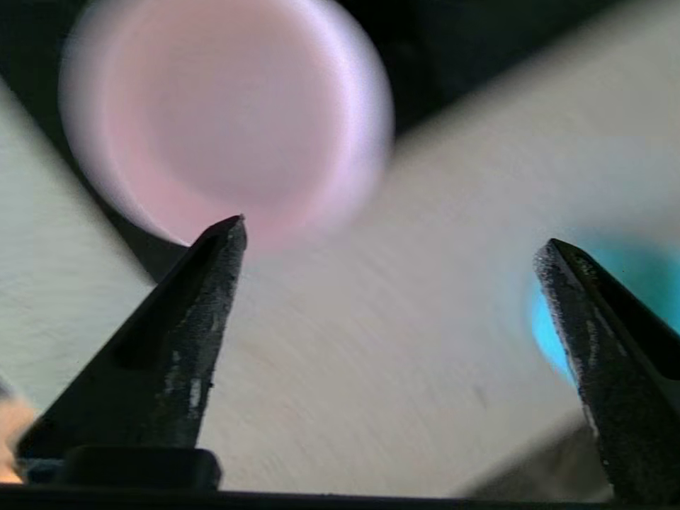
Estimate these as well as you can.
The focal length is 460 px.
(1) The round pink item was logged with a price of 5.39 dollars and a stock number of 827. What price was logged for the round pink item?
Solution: 5.39 dollars
(2) Is it the spot at 489,382 or the spot at 262,104 that's closer to the camera?
Solution: the spot at 262,104
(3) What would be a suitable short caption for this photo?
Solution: A pink bowl and a bright blue-green object on a pale surface, seen from above.
(4) How far into the scene is the pink bowl @ 222,114, counting from the camera?
Solution: 9.8 in
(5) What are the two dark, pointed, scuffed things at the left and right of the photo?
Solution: Gripper fingers
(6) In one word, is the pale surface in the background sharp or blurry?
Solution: Blurry
(7) what is distance of the spot at 307,378 to the camera
Solution: 12.3 in
(8) What's the distance to the spot at 407,144 from the camera position?
Solution: 11.1 in
